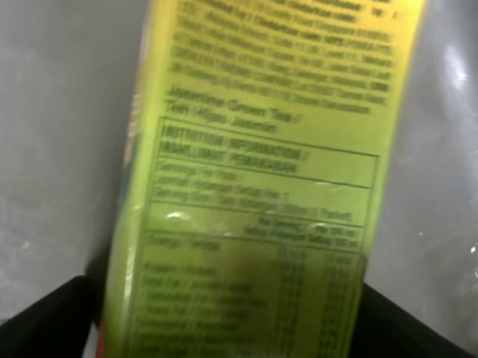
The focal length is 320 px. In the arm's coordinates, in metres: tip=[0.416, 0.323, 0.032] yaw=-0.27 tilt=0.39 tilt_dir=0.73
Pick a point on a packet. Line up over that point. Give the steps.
Packet: pixel (258, 179)
Going straight down, the gripper lands at: (206, 294)
Gap right in the image ≈ 0.003 m
Gap up in the image ≈ 0.037 m
Image right, in the arm's axes = (cos(yaw), sin(yaw)) = (cos(-0.27), sin(-0.27)) = (0.964, -0.267)
Image up, in the arm's axes = (-sin(yaw), cos(yaw)) = (0.267, 0.964)
Move = gap right × image right + gap up × image up = 0.003 × (0.964, -0.267) + 0.037 × (0.267, 0.964) = (0.013, 0.035) m
Target = tip + move = (0.416, 0.323) + (0.013, 0.035) = (0.429, 0.358) m
Length of the move = √(0.013² + 0.035²) = 0.037 m
Lined up before the move (within 0.02 m)? 0.037 ≥ 0.02, so no
